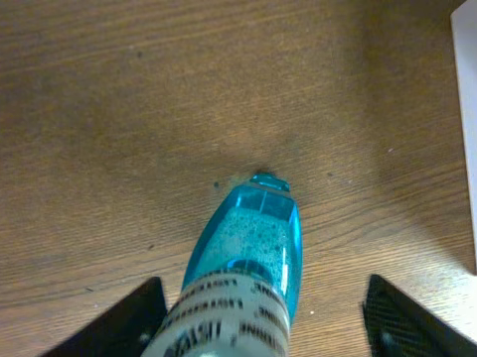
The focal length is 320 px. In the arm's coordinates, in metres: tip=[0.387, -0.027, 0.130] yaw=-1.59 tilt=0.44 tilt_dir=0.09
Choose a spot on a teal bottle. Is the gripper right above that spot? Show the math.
Teal bottle: at (246, 243)
Going straight down, the gripper lands at: (264, 293)
Offset right in the image ≈ -0.005 m
Offset up in the image ≈ 0.015 m
Image right, in the arm's axes = (cos(yaw), sin(yaw)) = (cos(-1.59), sin(-1.59)) = (-0.019, -1.000)
Image up, in the arm's axes = (-sin(yaw), cos(yaw)) = (1.000, -0.019)
Move = offset right * image right + offset up * image up = -0.005 * (-0.019, -1.000) + 0.015 * (1.000, -0.019) = (0.015, 0.005) m
New position = tip + move = (0.387, -0.027) + (0.015, 0.005) = (0.402, -0.022) m
Distance to move = sqrt(0.015^2 + 0.005^2) = 0.016 m
Lined up (within 0.02 m)? 0.016 < 0.02, so yes
